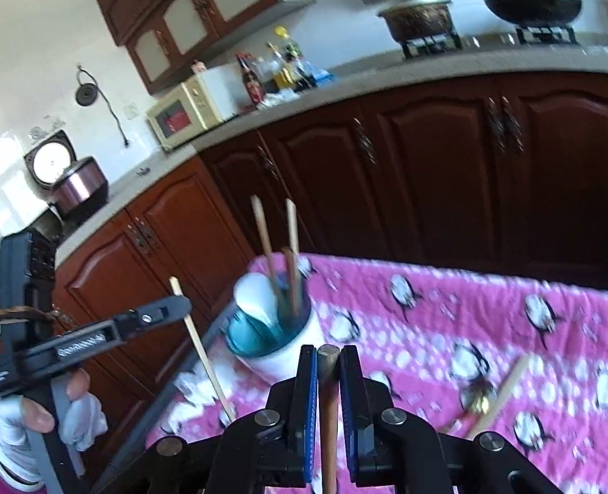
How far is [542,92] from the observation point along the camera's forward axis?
0.537 metres

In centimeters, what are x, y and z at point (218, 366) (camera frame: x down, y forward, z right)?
(18.1, 45.0, -13.4)

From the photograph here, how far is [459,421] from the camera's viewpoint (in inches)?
10.68

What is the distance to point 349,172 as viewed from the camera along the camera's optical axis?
101.9cm

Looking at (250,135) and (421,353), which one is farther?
(250,135)

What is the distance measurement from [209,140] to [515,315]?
4.091 ft

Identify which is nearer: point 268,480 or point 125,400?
point 268,480

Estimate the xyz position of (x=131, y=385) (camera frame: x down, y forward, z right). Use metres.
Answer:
(0.547, 1.067, -0.718)

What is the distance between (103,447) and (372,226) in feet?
4.722

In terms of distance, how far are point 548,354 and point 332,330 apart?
1.011ft

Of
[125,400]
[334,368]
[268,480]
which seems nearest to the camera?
[268,480]

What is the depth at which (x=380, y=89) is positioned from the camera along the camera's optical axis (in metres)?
0.778

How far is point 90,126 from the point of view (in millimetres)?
1345

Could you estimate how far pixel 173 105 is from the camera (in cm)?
142.6

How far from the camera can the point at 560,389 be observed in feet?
0.762

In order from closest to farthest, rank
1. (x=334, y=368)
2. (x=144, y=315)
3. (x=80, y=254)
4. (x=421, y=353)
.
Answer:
(x=334, y=368) → (x=144, y=315) → (x=421, y=353) → (x=80, y=254)

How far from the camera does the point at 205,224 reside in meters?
1.371

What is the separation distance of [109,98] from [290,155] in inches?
48.81

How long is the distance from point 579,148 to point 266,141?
3.290 ft

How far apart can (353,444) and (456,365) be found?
32.4 centimetres

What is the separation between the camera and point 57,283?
0.854 m

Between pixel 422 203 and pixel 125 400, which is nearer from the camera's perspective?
pixel 422 203

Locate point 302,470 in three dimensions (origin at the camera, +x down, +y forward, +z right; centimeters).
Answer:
(5.3, 6.2, -0.1)
